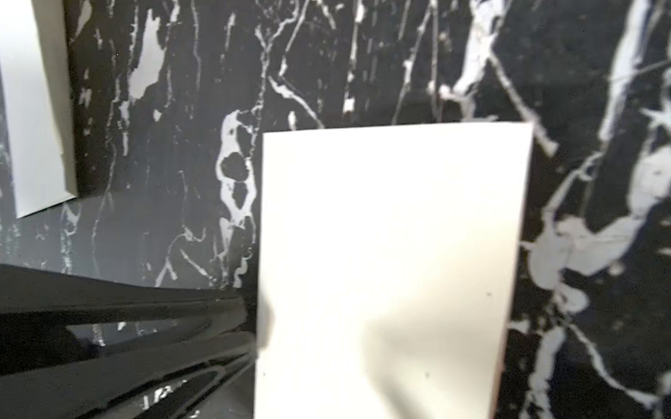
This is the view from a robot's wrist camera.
From the camera, the surface at 45,262 is more distant than the surface at 283,228 by 14.8 cm.
Of the surface at 470,296 and the surface at 71,279, the one with the larger depth is the surface at 71,279.
Depth-wise, of the surface at 528,21 and the surface at 183,142, the nearer is the surface at 528,21.
The range from the camera to the surface at 63,77 is 25.3 cm.
